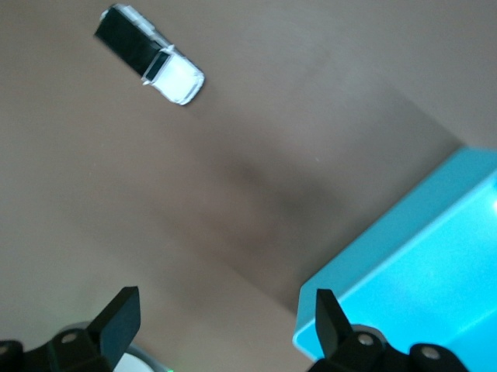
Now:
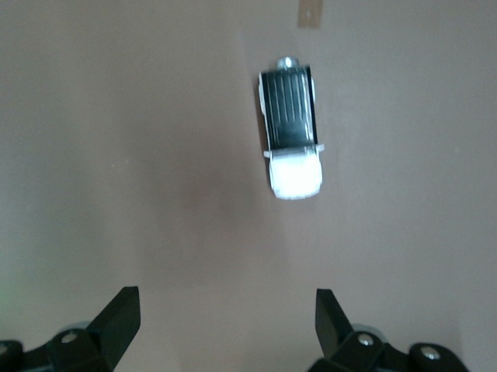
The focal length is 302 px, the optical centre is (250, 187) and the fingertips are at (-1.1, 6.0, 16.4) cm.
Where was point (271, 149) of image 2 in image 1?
[143, 74]
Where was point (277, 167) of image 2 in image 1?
[160, 85]
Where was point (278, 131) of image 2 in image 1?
[136, 59]
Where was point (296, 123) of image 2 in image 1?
[142, 46]
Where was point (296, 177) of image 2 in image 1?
[178, 80]
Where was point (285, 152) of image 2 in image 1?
[153, 70]
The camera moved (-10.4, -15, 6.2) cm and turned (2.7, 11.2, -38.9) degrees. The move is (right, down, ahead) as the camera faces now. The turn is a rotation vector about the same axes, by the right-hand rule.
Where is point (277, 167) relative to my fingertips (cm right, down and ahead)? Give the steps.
Same point in image 1: (160, 85)
Lens distortion: small
Without the rotation = (160, 85) rotated by (-2.7, -11.2, 38.9) degrees = (184, 40)
Shift in y = 40 − 167 = -127 px
Pixels from centre = 40 − 187 = -147 px
Depth = (focal length × move down − pixels from centre × move ahead) ÷ shift = (302 × (-15) − (-147) × 6.2) ÷ (-127) = (-4530 − (-911.4)) ÷ (-127) = -3618.6 ÷ (-127) = 28.5 cm
Right of the camera = (x − centre x) × depth ÷ focal length = (277 − 250) × 28.5 ÷ 302 = 2.5 cm
Down from the camera = (y − centre y) × depth ÷ focal length = (167 − 187) × 28.5 ÷ 302 = -1.9 cm
Offset = (right, down, depth) − fingertips = (2.5, -1.9, 28.5) − (-1.1, 6.0, 16.4) = (3.6, -7.9, 12.1) cm
If I closed now, would that point be between the fingertips? no
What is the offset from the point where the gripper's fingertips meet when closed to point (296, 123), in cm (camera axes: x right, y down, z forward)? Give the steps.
Same point in image 1: (142, 46)
Lens distortion: small
Without the rotation = (142, 46) rotated by (-2.7, -11.2, 38.9) degrees = (195, -2)
Shift in y = -2 − 123 = -125 px
Pixels from centre = -2 − 187 = -189 px
Depth = (focal length × move down − pixels from centre × move ahead) ÷ shift = (302 × (-15) − (-189) × 6.2) ÷ (-125) = (-4530 − (-1171.8)) ÷ (-125) = -3358.2 ÷ (-125) = 26.9 cm
Right of the camera = (x − centre x) × depth ÷ focal length = (296 − 250) × 26.9 ÷ 302 = 4.1 cm
Down from the camera = (y − centre y) × depth ÷ focal length = (123 − 187) × 26.9 ÷ 302 = -5.7 cm
Offset = (right, down, depth) − fingertips = (4.1, -5.7, 26.9) − (-1.1, 6.0, 16.4) = (5.2, -11.7, 10.5) cm
If I closed now, would that point be between the fingertips? no
